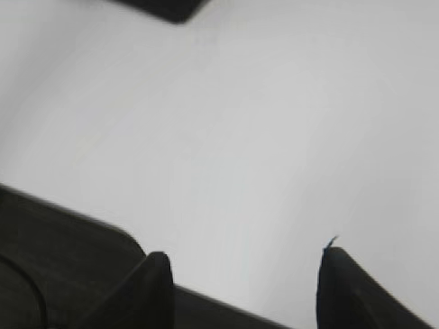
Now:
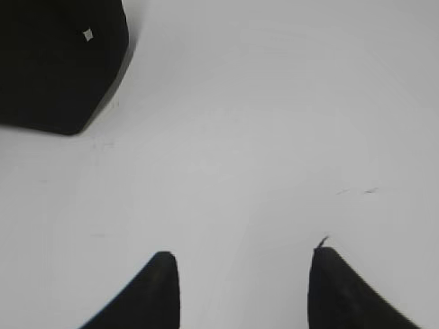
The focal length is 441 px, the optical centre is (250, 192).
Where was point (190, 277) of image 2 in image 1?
[266, 197]
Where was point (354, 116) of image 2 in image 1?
out of view
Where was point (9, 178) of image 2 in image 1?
[112, 57]
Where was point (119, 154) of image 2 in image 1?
[220, 54]
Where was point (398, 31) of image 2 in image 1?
out of view
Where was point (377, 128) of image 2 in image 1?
out of view
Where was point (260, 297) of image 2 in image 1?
[331, 235]
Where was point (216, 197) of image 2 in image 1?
[309, 122]
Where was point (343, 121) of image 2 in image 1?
out of view
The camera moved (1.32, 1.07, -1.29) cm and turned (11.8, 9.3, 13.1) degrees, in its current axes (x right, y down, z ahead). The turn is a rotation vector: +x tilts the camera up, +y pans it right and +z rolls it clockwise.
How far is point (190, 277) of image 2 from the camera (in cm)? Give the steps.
Same point in image 1: (266, 197)
Lens distortion: small
With the camera's turn undone = (266, 197) rotated by (-11.8, -9.3, -13.1) degrees = (205, 294)
Parallax in y = 294 - 277 = 17 px
Pixels from centre = 294 - 192 = 102 px
Depth = (focal length * move down - pixels from centre * move ahead) / parallax = (441 * 1.07 - 102 * (-1.29)) / 17 = (471.87 - (-131.58)) / 17 = 603.45 / 17 = 35.5 cm
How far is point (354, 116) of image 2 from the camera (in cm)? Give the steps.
Same point in image 1: out of view, so can't triangulate
Depth by eye ~ 44.2 cm
